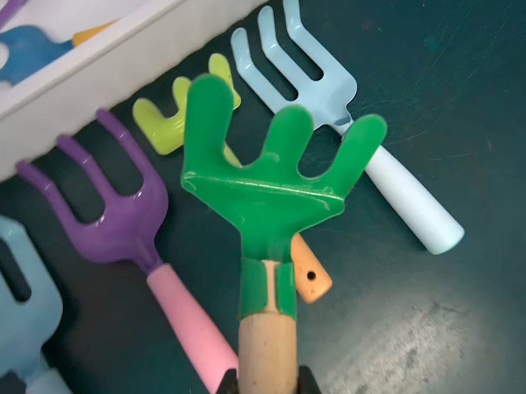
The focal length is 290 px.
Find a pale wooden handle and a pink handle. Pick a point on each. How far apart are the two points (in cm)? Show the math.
Pale wooden handle: at (268, 368), depth ≈ 7.8 cm
Pink handle: at (212, 357), depth ≈ 17.8 cm
Gap in the image plane ≈ 5.8 cm
Depth gap = 17.8 − 7.8 = 10.0 cm
Total distance = √(gap in the image plane² + depth gap²) = √(5.8² + 10.0²) = 11.6 cm
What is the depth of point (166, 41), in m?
0.18
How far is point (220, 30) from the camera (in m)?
0.21
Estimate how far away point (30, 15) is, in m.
0.23
